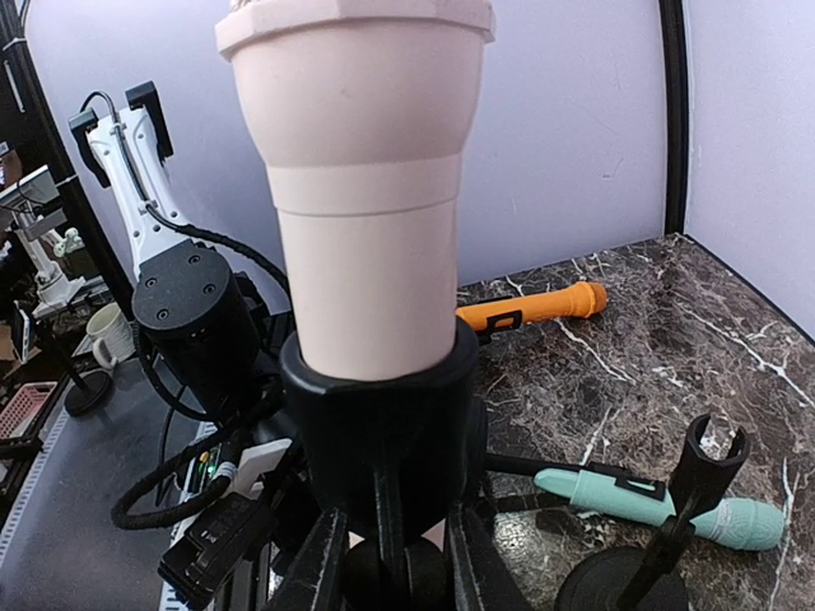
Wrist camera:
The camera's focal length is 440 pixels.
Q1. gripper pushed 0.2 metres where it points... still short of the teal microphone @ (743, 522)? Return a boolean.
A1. False

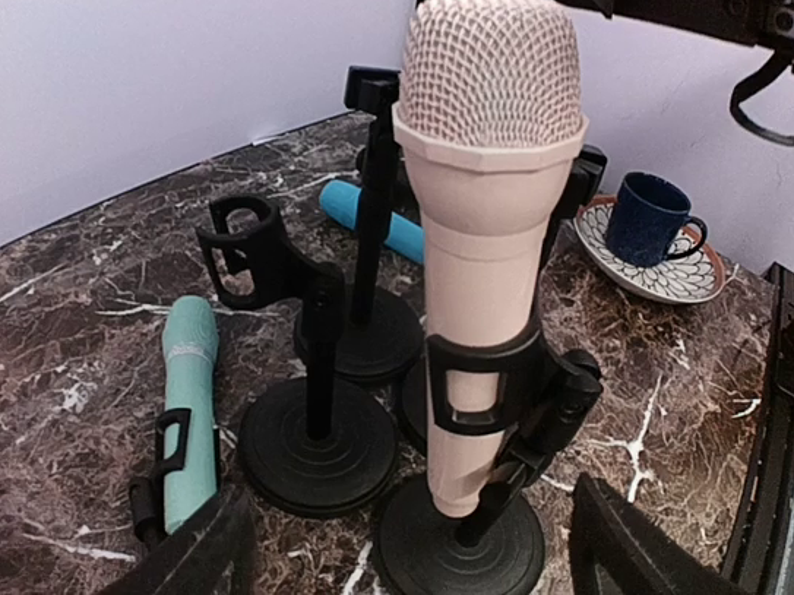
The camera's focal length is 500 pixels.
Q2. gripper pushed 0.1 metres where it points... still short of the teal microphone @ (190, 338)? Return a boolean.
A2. True

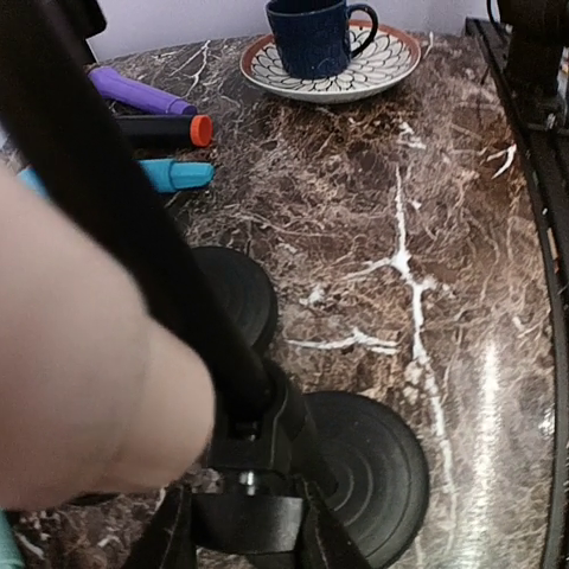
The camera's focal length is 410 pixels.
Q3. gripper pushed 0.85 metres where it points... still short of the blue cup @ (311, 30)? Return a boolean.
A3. False

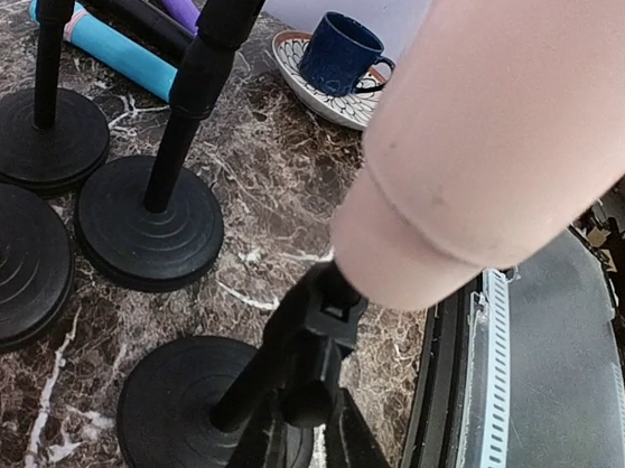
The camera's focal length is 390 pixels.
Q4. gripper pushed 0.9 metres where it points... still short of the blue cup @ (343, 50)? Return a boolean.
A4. False

